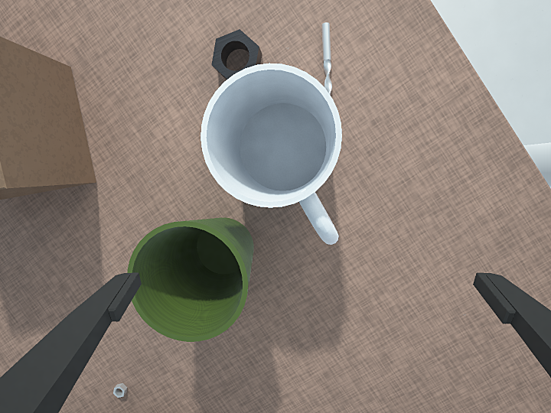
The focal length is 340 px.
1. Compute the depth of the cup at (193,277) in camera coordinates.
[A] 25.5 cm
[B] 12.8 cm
[A]
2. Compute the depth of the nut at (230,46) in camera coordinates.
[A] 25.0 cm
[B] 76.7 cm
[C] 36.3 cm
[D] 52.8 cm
[A]
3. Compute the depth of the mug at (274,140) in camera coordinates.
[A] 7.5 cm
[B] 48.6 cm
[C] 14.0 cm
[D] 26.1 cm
[D]
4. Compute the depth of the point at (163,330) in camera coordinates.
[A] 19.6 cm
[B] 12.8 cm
[A]
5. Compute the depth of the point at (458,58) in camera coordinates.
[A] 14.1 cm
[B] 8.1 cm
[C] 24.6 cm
[C]
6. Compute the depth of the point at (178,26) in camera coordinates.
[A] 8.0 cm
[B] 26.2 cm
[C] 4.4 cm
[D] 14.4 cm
[B]
